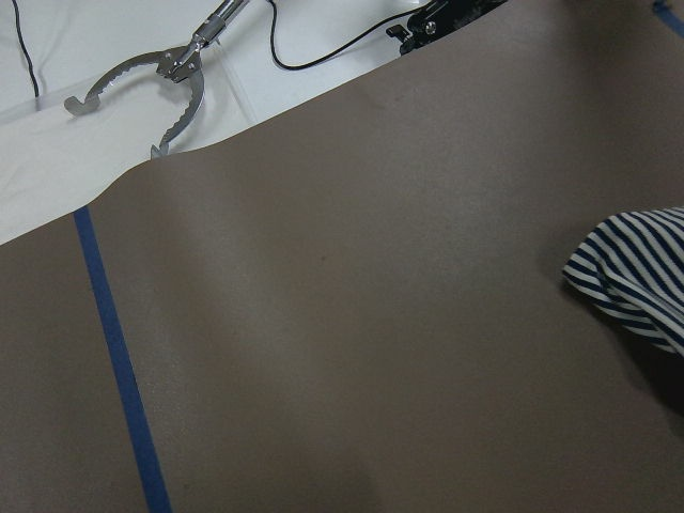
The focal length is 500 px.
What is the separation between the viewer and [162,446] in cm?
24.0

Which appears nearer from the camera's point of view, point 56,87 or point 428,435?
point 428,435

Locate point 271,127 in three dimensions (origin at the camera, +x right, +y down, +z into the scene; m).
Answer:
(-0.047, -0.088, 0.330)

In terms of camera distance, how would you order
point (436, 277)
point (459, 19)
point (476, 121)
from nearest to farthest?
point (436, 277)
point (476, 121)
point (459, 19)

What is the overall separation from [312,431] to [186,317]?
0.308 ft

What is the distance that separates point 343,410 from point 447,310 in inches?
2.84

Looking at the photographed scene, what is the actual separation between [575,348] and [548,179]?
10.0 cm

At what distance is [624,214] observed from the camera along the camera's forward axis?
0.256m

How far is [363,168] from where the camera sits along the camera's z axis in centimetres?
30.4

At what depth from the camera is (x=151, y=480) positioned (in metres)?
0.233

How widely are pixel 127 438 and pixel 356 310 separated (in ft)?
0.424

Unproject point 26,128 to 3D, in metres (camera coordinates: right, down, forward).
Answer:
(-0.334, -0.138, 0.523)

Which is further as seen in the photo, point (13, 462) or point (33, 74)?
point (33, 74)

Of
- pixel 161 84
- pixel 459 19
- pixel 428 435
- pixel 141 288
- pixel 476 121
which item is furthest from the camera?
pixel 161 84

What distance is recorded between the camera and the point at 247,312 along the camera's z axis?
0.268 m

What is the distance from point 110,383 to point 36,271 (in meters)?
0.094

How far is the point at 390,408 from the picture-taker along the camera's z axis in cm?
23.4

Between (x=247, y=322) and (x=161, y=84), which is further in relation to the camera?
(x=161, y=84)

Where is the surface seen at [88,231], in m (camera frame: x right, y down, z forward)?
(-0.158, -0.017, 0.309)

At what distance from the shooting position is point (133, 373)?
10.22 inches

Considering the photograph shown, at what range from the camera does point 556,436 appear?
0.716 ft

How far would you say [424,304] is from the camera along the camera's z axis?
0.257 meters

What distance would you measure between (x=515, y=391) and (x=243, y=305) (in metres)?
0.144
